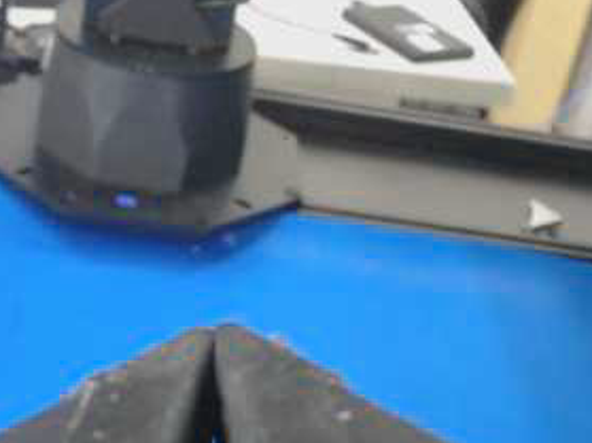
Does pixel [279, 128] appear closer to the camera than pixel [573, 357] in this picture? Answer yes or no. No.
Does pixel [64, 340] appear closer to the camera than pixel [355, 187] in this picture? Answer yes or no. Yes.
Does pixel [219, 299] appear closer to the camera than pixel [495, 242] in this picture? Answer yes or no. Yes.
What's the length of the vector from pixel [355, 187] to pixel [495, 242]? Roughly 10.0 centimeters.
depth of pixel [96, 162] Roughly 76.8 centimeters.
